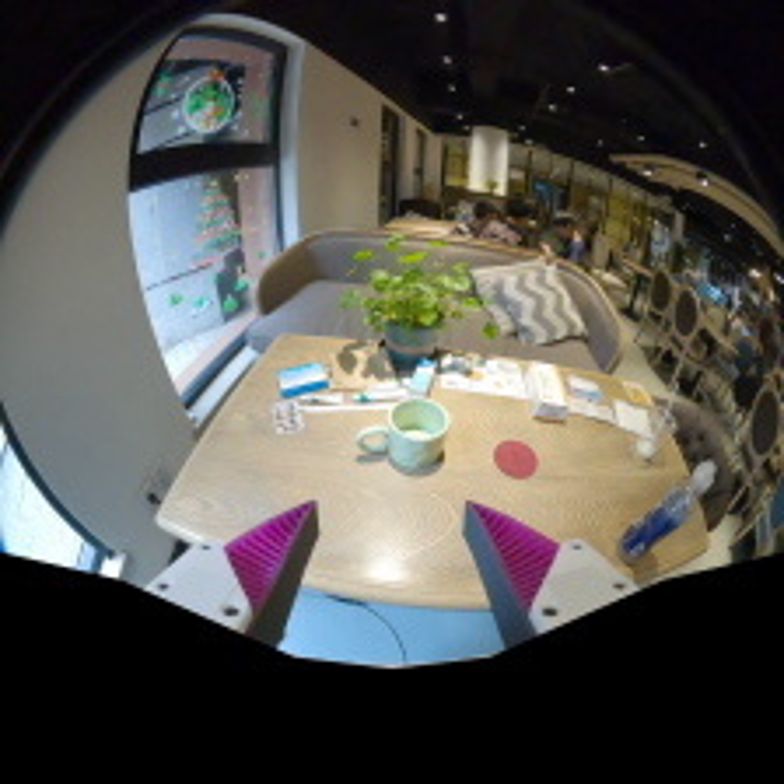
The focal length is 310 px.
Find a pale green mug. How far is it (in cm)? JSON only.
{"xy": [421, 428], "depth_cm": 57.2}
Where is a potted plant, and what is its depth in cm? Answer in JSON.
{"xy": [411, 302], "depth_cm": 63.1}
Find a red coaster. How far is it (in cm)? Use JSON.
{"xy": [519, 460], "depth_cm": 53.5}
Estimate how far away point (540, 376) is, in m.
0.66
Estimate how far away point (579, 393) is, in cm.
68.6
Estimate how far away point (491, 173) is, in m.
3.98
